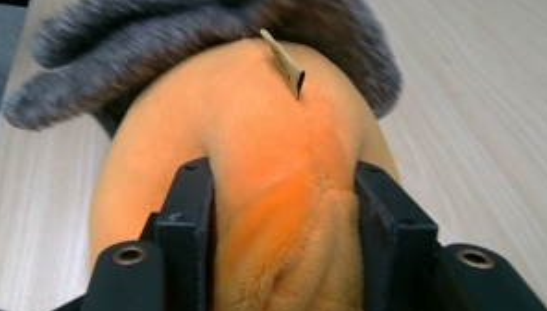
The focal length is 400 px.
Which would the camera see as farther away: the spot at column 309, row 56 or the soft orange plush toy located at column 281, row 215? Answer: the spot at column 309, row 56
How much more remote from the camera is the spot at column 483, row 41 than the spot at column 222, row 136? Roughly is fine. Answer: 30 centimeters
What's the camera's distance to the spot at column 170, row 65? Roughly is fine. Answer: 13 centimeters
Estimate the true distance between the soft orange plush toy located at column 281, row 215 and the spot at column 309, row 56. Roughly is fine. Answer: 6 centimeters
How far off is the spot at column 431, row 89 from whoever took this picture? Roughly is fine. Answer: 32 centimeters
